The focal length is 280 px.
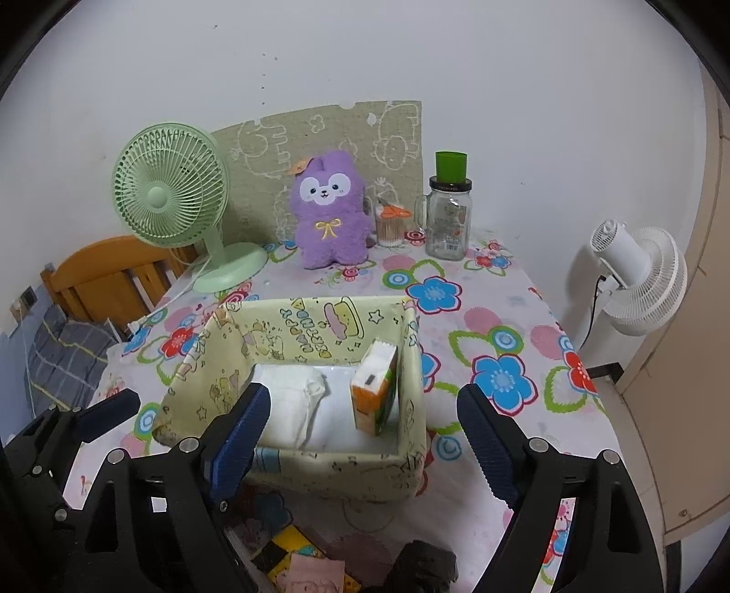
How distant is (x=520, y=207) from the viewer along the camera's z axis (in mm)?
533

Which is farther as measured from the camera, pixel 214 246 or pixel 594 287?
pixel 594 287

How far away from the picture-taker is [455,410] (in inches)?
10.13

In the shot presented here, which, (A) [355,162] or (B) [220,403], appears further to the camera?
(A) [355,162]

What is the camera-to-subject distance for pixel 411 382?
7.03 inches

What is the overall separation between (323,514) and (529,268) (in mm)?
700

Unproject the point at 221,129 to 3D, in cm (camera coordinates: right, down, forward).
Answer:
(-29.2, -37.9, 43.8)

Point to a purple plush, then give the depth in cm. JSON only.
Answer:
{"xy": [328, 215], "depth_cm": 44.9}

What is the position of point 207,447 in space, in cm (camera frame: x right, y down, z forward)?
(-4.8, 4.1, 6.9)

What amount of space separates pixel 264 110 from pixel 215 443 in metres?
0.579

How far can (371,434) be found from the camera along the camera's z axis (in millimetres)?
237

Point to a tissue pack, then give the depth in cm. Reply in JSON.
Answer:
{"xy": [376, 387], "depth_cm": 19.7}

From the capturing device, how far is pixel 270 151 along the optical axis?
480 millimetres

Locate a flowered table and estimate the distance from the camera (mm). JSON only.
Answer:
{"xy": [501, 328], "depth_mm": 338}

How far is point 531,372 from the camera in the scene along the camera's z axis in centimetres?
27.8

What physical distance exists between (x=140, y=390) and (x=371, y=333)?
0.341 m

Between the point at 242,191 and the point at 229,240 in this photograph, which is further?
the point at 229,240

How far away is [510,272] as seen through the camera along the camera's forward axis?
435 millimetres

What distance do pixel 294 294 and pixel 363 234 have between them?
0.157m

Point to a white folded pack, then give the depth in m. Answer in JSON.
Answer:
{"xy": [291, 401], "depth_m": 0.242}

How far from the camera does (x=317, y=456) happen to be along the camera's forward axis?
14.0cm
